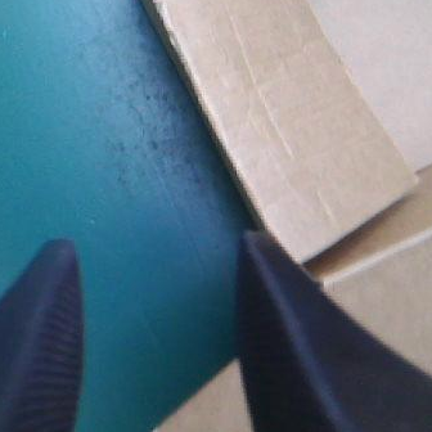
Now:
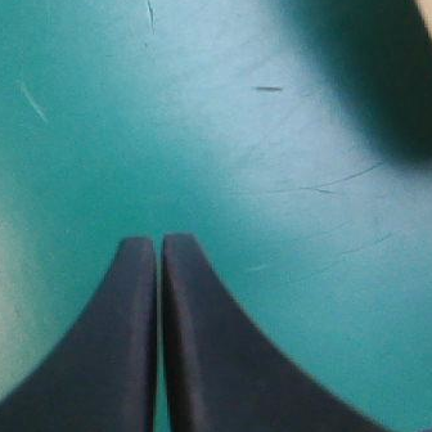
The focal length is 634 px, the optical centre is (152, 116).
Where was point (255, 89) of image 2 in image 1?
out of view
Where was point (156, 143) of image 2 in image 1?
out of view
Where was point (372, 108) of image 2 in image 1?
out of view
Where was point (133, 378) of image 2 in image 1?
on the gripper
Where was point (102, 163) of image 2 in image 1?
out of view
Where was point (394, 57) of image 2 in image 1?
out of view
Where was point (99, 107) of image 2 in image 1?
out of view
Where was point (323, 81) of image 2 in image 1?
out of view
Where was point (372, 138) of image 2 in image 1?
out of view
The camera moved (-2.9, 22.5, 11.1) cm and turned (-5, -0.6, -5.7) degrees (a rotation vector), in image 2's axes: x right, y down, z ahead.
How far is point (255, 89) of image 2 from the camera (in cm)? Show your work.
Same point in image 1: out of view, so can't triangulate
Estimated depth ≈ 23.1 cm
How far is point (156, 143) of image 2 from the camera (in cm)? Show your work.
Same point in image 1: out of view, so can't triangulate
Estimated depth ≈ 23.2 cm
